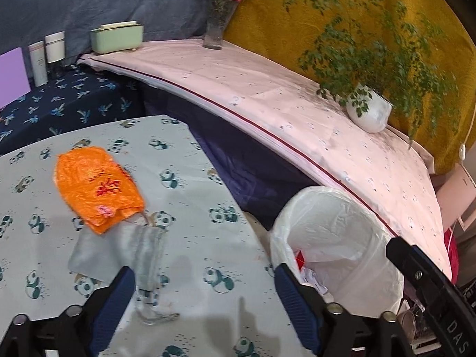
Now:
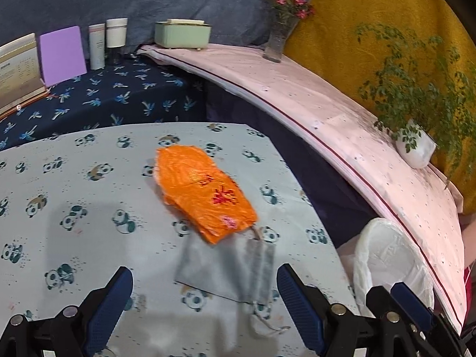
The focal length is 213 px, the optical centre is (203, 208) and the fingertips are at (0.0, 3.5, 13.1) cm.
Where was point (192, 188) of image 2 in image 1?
[81, 185]
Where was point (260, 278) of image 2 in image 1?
[141, 264]
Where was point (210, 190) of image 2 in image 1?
[96, 184]
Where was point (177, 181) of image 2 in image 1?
[74, 181]
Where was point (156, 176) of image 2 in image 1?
[55, 180]
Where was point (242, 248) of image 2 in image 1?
[128, 236]
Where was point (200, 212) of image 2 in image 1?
[81, 206]
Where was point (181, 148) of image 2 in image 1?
[79, 151]
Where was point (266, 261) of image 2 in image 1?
[148, 246]
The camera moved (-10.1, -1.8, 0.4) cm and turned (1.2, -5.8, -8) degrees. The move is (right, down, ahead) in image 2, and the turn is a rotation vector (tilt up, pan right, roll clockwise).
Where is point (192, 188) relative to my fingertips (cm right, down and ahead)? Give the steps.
Same point in image 1: (81, 185)
Lens distortion: too large to triangulate
Estimated depth: about 22.5 cm
Right of the camera = (x - centre x) * depth / focal length = (192 - 203) * 22.5 / 213 = -1.2 cm
Down from the camera = (y - centre y) * depth / focal length = (188 - 208) * 22.5 / 213 = -2.1 cm
From the fingertips = (right, down, depth) - fingertips = (-1.2, -2.1, 22.5) - (0.0, 3.5, 13.1) = (-1.2, -5.6, 9.4) cm
Would closing now pinch that exact spot? no
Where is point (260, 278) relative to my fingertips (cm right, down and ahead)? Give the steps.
Same point in image 1: (141, 264)
Lens distortion: small
Without the rotation = (141, 264) rotated by (-1.2, 5.8, 8) degrees = (156, 260)
Disparity in x = 156 - 260 = -104 px
Pixels from centre = 156 - 203 = -47 px
Depth = (focal length * move right - pixels from centre * move ahead) / disparity = (213 * (-10.1) - (-47) * 0.4) / (-104) = (-2151.3 - (-18.8)) / (-104) = -2132.5 / (-104) = 20.5 cm
Right of the camera: about 5.9 cm
Down from the camera: about 7.2 cm
From the fingertips = (right, down, depth) - fingertips = (5.9, 7.2, 20.5) - (0.0, 3.5, 13.1) = (5.9, 3.7, 7.4) cm
Would closing now pinch that exact spot? no
